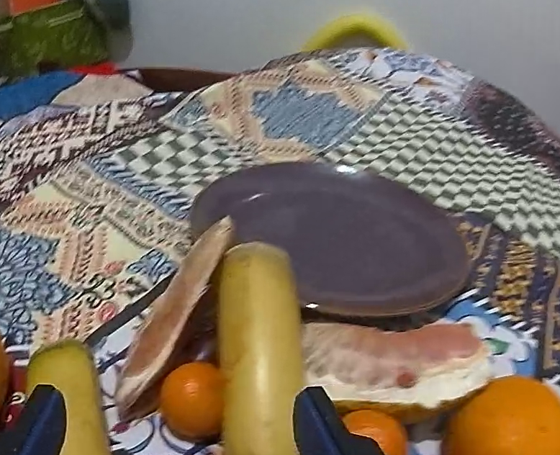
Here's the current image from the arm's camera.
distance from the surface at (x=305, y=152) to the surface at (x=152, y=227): 19.8 cm
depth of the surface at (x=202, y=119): 48.2 cm
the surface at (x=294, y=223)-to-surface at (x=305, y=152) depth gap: 12.6 cm
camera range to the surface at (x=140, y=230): 29.6 cm
